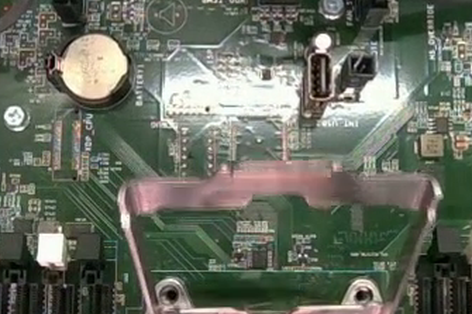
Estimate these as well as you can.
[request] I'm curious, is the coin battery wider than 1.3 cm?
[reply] yes
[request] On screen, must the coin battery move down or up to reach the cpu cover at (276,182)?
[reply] down
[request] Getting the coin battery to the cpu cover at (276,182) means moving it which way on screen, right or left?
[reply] right
